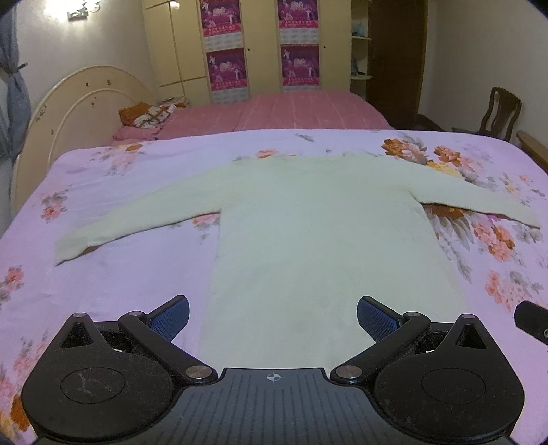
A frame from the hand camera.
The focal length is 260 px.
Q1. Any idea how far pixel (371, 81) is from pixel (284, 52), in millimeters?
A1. 1171 millimeters

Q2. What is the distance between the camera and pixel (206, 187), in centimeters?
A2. 45.2 centimeters

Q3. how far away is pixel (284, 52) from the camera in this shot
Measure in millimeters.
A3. 2042 millimeters

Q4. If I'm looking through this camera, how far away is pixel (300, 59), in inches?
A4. 82.4 inches

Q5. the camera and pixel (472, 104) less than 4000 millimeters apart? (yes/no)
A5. yes

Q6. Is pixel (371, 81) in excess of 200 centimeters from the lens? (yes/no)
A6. yes

